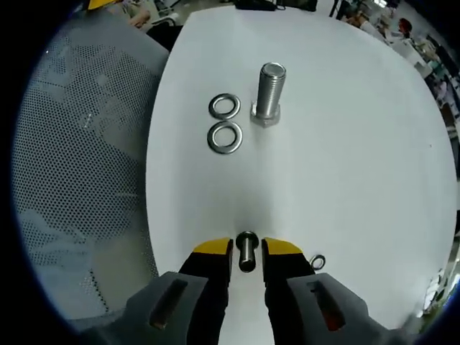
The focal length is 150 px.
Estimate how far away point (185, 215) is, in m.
0.142
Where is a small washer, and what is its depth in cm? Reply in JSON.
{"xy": [228, 149], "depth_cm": 15.1}
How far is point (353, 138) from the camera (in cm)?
15.2
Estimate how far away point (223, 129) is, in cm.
15.5
